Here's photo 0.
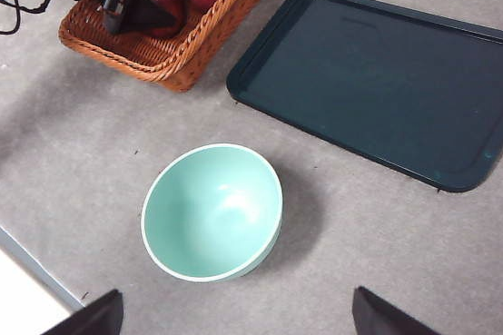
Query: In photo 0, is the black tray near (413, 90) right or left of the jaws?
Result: right
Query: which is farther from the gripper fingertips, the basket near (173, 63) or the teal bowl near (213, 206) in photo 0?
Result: the basket
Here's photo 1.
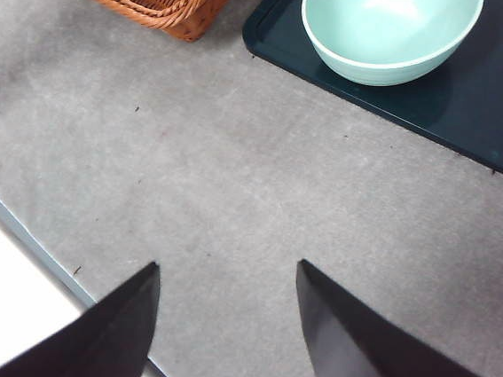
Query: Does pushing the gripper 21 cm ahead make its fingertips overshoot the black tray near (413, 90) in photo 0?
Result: no
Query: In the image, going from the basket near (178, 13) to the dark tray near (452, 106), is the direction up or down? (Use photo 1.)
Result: down
